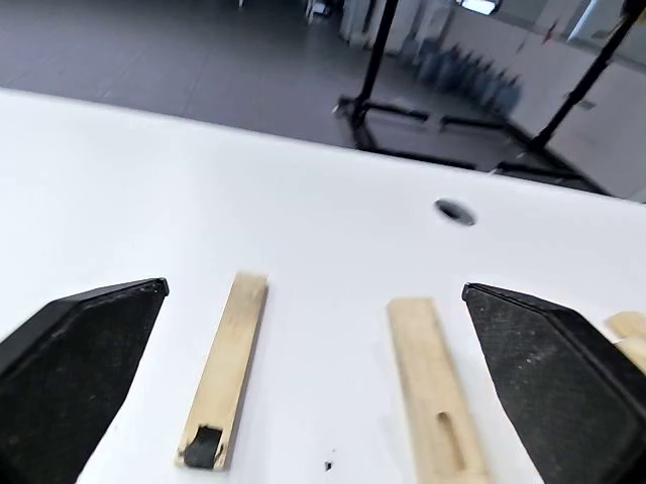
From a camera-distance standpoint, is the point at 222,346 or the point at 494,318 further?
the point at 222,346

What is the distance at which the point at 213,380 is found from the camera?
0.590ft

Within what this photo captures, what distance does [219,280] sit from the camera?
24.6 centimetres

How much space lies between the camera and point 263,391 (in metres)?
0.19

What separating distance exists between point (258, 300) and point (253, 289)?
1.1 centimetres

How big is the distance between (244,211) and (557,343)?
0.29 m

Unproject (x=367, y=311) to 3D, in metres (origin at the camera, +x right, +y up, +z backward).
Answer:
(0.038, -0.040, -0.260)

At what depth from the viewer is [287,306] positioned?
0.24 meters

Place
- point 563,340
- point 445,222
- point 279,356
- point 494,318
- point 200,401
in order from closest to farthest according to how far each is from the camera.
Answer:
point 563,340
point 494,318
point 200,401
point 279,356
point 445,222

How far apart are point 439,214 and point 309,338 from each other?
26.4cm

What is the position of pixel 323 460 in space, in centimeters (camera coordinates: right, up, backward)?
(0.1, -11.2, -17.5)

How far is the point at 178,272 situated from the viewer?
0.794 ft

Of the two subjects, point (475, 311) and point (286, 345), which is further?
point (286, 345)

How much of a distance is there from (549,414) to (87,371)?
0.10 m

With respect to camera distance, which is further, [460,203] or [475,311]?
[460,203]

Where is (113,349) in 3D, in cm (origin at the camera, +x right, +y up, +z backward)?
(-5.0, -2.0, -7.3)

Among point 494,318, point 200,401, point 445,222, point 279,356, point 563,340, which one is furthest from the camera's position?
point 445,222

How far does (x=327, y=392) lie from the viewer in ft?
0.67

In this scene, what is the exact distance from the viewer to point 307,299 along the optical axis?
253 millimetres

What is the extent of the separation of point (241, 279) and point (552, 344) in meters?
0.20

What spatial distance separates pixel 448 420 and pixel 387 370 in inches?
1.99

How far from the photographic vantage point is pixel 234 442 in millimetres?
171

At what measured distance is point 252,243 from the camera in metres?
0.28
